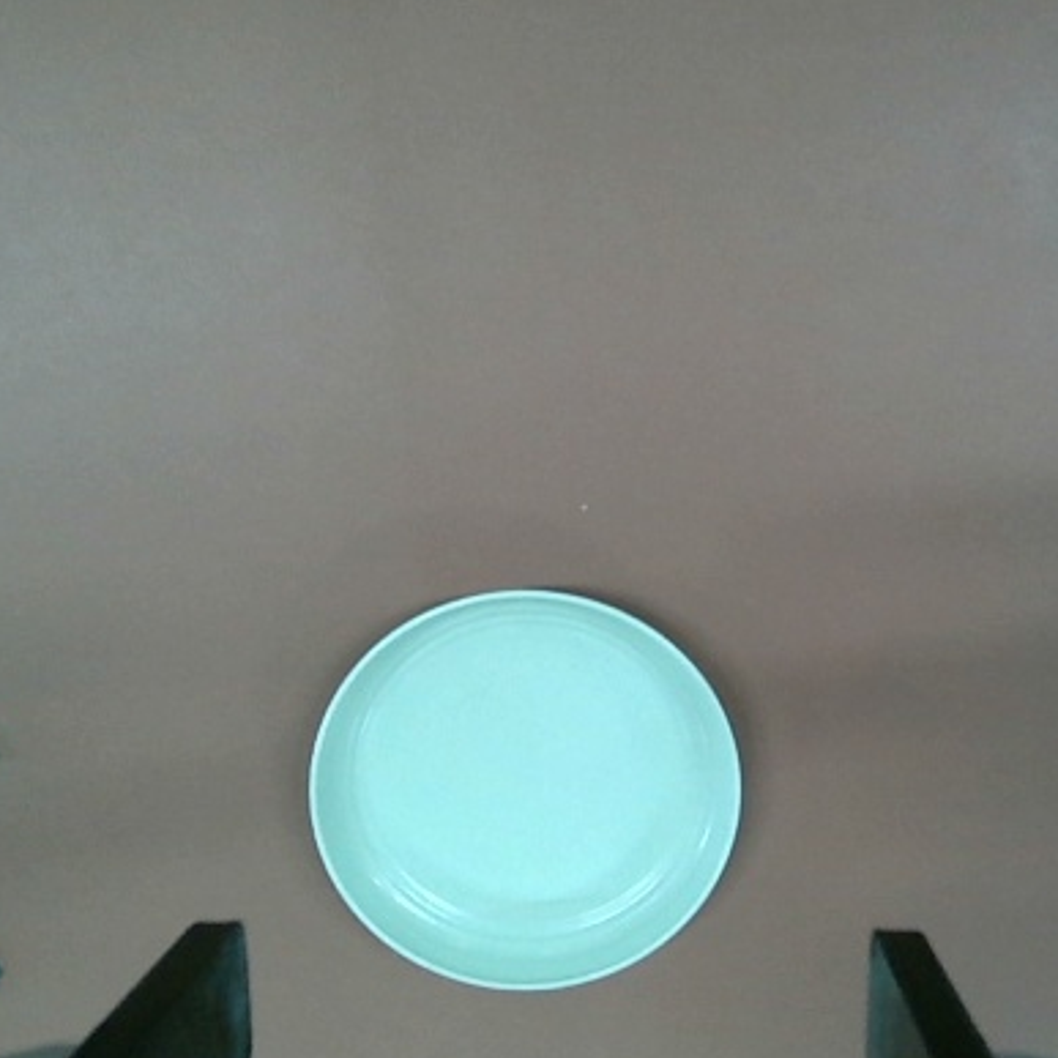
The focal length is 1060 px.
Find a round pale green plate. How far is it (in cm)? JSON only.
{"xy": [526, 769], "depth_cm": 50.6}
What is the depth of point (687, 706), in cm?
49.3
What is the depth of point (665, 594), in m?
0.495
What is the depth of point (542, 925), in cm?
52.0
